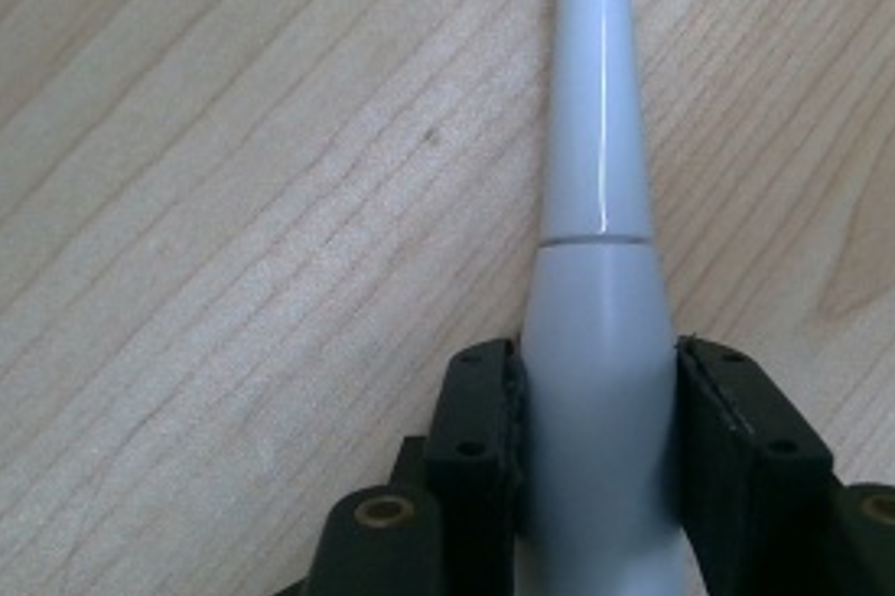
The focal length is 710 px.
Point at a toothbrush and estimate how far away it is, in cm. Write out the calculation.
Pixel: (597, 164)
Edge pixels: (522, 358), (672, 358)
Span in pixels = 672 − 522 = 150 px
True span ≈ 1.9 cm
Distance from the camera = focal length × true span ÷ span in pixels = 710 × 1.9 ÷ 150 = 9.0 cm
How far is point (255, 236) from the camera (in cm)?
10.7
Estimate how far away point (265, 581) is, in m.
0.110
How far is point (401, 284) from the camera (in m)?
0.109
